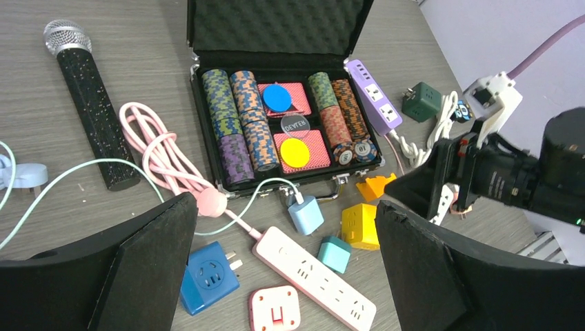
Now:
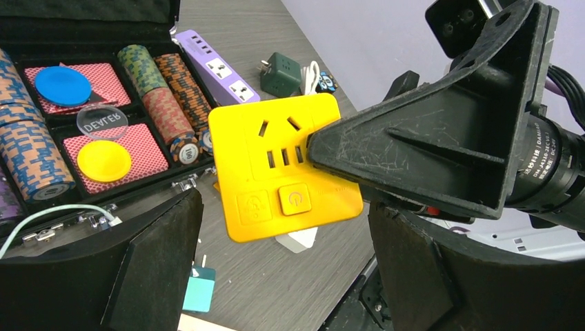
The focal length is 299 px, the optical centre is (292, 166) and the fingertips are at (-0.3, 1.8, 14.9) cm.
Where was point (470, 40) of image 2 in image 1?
out of view
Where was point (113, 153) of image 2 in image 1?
[299, 148]
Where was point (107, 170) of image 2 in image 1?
[295, 159]
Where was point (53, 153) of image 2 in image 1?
[272, 143]
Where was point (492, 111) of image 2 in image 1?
out of view
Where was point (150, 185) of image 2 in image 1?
[319, 175]
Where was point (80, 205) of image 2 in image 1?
[283, 179]
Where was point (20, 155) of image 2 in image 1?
[257, 142]
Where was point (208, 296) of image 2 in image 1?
[345, 262]
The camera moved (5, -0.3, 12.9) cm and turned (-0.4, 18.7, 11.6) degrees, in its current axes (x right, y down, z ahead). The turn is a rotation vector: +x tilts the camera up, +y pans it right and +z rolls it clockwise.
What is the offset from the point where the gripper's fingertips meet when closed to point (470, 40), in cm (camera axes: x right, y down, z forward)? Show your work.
Same point in image 1: out of view, so can't triangulate
Depth by eye ~ 19.9 cm
Right of the camera ~ 12.0 cm
Down from the camera ~ -8.5 cm
Offset = (right, down, depth) - fingertips = (12.0, -8.5, 19.9) - (-0.3, 1.8, 14.9) = (12.3, -10.3, 5.0) cm
Is that point where the fingertips would close? no
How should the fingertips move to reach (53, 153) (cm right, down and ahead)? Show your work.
Same point in image 1: (272, 143)
Lens distortion: small
Corrected for the turn = (272, 143) rotated by (0.4, -18.7, -11.6) degrees = (164, 154)
Shift in x = 164 - 53 = 111 px
Pixels from centre = 164 - 292 = -128 px
Depth = (focal length * move right - pixels from centre * move ahead) / shift = (299 * 5 - (-128) * 12.9) / 111 = (1495 - (-1651.2)) / 111 = 3146.2 / 111 = 28.3 cm
Right of the camera ~ -22.9 cm
Down from the camera ~ -1.2 cm
Offset = (right, down, depth) - fingertips = (-22.9, -1.2, 28.3) - (-0.3, 1.8, 14.9) = (-22.6, -3.0, 13.4) cm
Is that point where the fingertips would close? no
